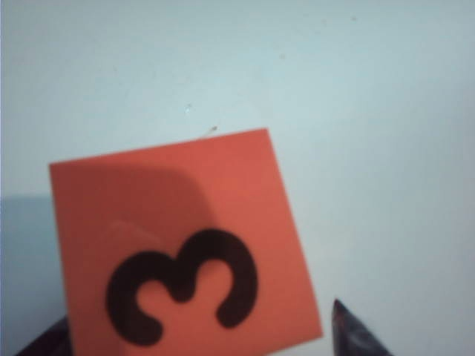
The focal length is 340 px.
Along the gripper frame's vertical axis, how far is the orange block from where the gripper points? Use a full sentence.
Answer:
For the arm to point straight at the orange block, its up/down shift in the gripper's own frame is 2.9 cm up.
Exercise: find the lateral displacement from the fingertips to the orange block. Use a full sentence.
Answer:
For the fingers to line up with the orange block, the hand should shift 0.3 cm to the left.
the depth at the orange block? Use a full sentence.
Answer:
From the viewpoint of this photo, the orange block is 7.1 cm away.
